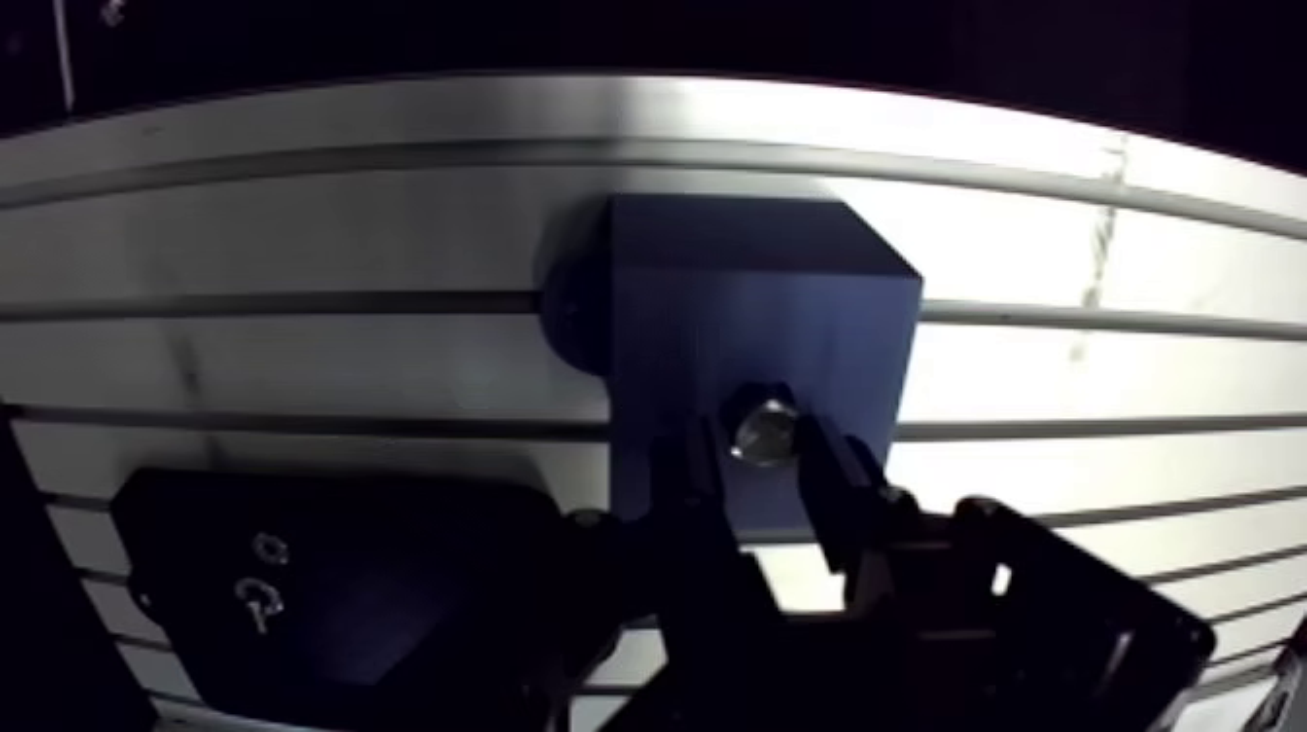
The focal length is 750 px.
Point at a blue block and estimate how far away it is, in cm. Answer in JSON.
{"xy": [765, 291], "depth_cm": 16.5}
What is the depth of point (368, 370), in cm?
25.5
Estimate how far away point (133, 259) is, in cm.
23.2
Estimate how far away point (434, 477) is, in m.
0.278
